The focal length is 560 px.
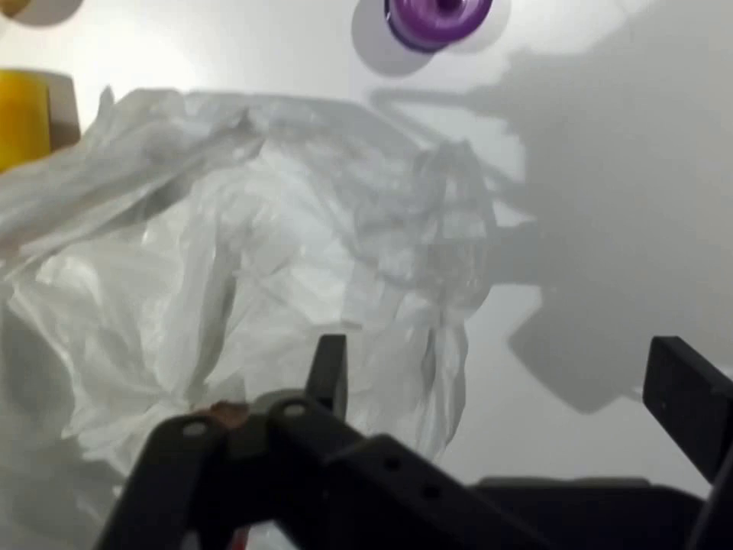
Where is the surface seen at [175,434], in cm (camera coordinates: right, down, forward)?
(-3.5, 3.0, 10.6)

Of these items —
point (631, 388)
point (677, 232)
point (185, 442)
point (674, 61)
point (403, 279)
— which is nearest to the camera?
point (185, 442)

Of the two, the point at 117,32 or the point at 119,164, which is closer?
the point at 119,164

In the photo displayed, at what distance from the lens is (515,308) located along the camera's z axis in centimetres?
35.4

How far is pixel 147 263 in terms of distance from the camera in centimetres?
32.8

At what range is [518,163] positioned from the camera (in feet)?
1.068

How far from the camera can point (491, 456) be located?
387 millimetres

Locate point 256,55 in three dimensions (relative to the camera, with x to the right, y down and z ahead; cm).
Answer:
(-5.8, -11.7, 30.2)

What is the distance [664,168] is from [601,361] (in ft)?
0.428

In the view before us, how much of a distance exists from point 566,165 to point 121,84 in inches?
9.93

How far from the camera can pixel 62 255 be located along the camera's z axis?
32.2 cm

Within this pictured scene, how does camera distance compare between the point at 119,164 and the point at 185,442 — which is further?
the point at 119,164

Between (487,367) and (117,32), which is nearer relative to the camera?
(117,32)

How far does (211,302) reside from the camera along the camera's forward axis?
0.333 m

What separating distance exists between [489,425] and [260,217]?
8.14 inches

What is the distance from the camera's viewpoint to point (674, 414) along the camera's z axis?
0.459 ft

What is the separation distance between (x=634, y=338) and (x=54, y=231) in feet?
1.135

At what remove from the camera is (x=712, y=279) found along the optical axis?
0.354 meters

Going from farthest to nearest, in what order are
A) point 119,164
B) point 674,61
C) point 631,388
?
point 631,388, point 674,61, point 119,164

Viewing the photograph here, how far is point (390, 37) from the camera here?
302mm

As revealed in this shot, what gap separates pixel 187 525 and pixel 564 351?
1.056 ft

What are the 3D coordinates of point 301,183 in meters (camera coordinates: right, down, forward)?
(-0.035, -0.050, 0.309)

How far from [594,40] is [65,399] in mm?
368
